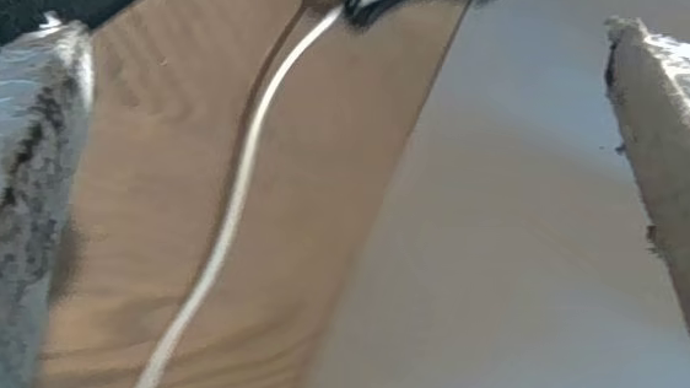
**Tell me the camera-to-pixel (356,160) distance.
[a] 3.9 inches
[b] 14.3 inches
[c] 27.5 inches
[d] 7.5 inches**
c

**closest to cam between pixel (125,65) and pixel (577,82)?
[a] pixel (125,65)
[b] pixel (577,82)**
a

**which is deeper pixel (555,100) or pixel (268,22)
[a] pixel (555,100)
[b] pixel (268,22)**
a

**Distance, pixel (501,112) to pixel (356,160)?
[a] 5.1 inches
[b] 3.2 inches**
a

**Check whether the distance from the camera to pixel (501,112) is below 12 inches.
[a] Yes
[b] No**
b

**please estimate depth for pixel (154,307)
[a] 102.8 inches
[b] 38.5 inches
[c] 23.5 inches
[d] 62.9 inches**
c

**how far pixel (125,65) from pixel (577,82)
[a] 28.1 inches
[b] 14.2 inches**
b

